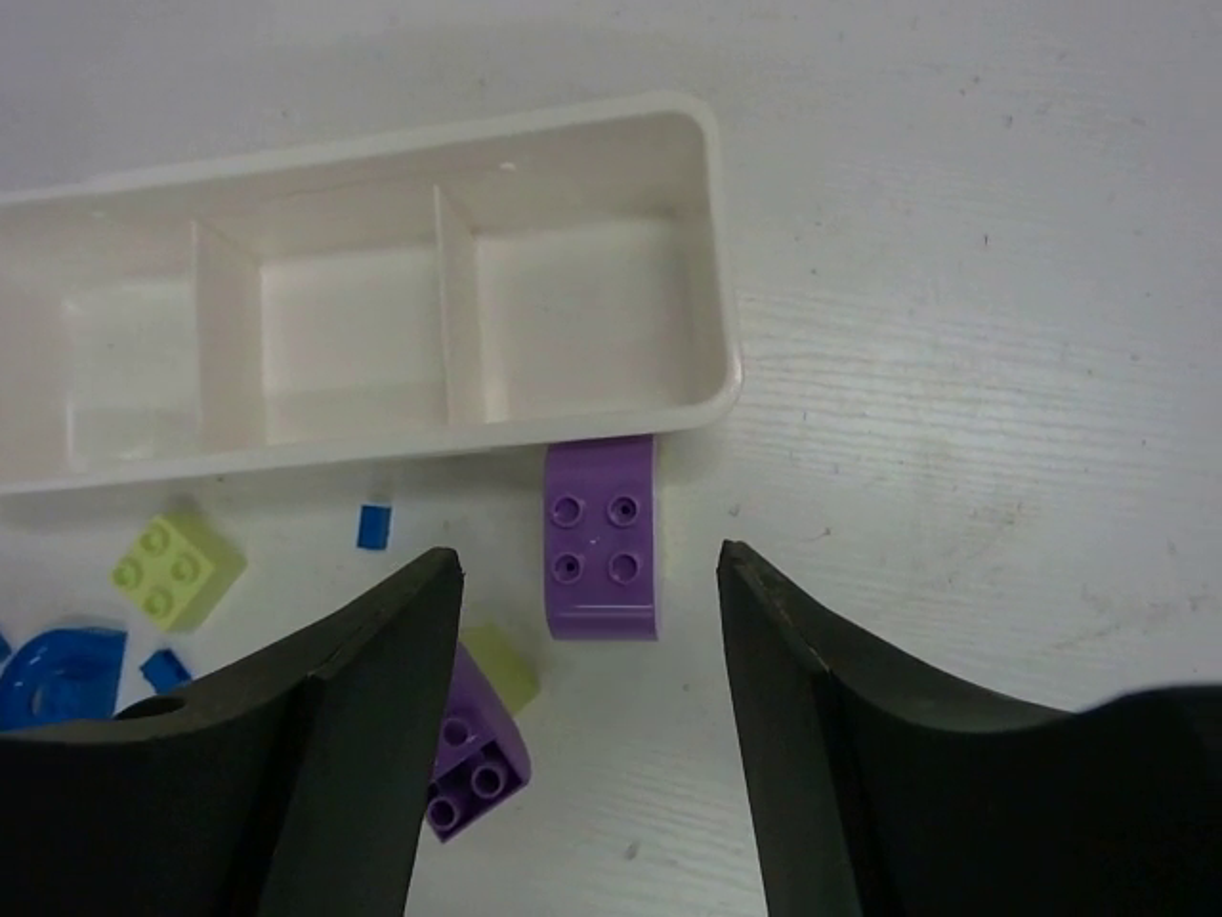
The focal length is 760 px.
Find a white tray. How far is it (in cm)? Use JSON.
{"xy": [506, 281], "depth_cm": 27.7}
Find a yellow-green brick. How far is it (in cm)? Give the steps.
Location: (180, 568)
Edge pixels: (140, 536), (215, 603)
Span in the image = √((215 − 140)² + (603 − 536)²) = 101 px
True span ≈ 3.6 cm
Depth = focal length × true span / span in the image = 760 × 3.6 / 101 = 27.1 cm
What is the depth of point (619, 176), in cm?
26.8
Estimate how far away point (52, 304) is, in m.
0.296
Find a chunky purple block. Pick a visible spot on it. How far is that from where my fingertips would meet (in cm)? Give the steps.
Where the fingertips would meet: at (588, 562), depth ≈ 14.9 cm
Chunky purple block: at (600, 478), depth ≈ 21.4 cm
Forward = object depth − fingertip depth = 21.4 − 14.9 = 6.5 cm
Right of the fingertips ≈ 0.1 cm
Down from the fingertips ≈ -1.5 cm
Distance = √(forward² + right² + down²) = √(6.5² + 0.1² + (-1.5)²) = 6.7 cm
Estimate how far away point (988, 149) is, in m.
0.264
